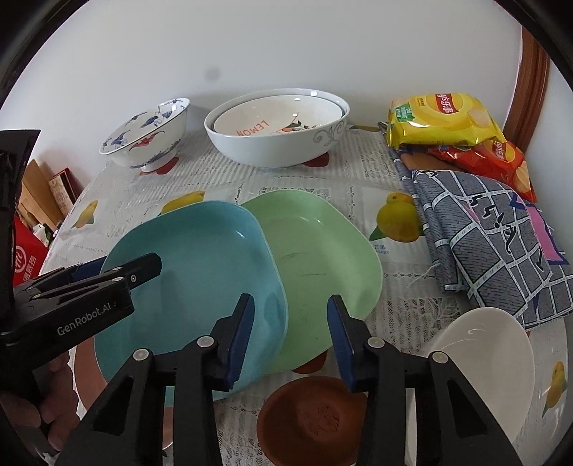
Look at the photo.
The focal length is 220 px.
For the plain white wall at 287,54 and the green plate at 322,247, how much farther from the camera is the first? Tell me briefly. -> Just about 70 mm.
Can you tell how far the surface at 458,303 is from the camera? Tell me briefly. -> Looks like 155 mm.
Can you measure the green plate at 322,247 to the plain white wall at 287,54? Tell me briefly. -> 337 mm or so.
distance from camera to the surface at 334,111? Answer in a sentence. -> It's roughly 271 mm from the lens.
Give the depth of the surface at 422,336 relative to the camera. Answer in a sentence. -> It's roughly 148 mm from the lens.
dist the surface at 218,303 to the surface at 241,211? Tell me briefly. -> Around 66 mm, point to point.
Please report the distance between the lens and the surface at 140,353. Tell me briefly. -> Looks like 61 mm.
How far is it from the surface at 334,111 over to the surface at 140,353? Answer in a sentence. -> It's about 334 mm.
